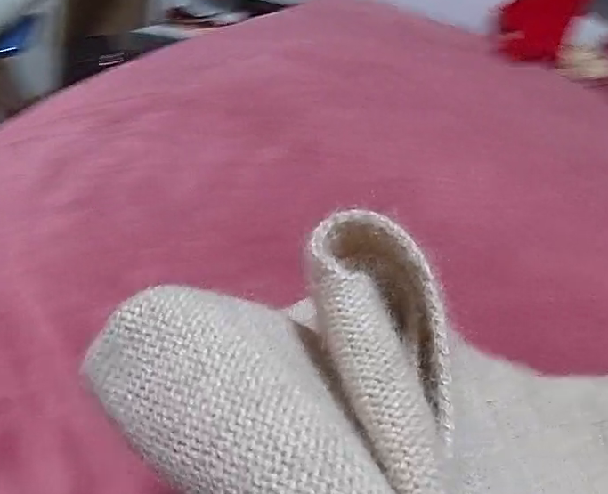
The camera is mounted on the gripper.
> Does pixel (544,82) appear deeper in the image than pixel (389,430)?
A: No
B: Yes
B
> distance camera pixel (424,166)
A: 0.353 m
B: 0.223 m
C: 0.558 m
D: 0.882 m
C
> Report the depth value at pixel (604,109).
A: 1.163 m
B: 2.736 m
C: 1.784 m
A
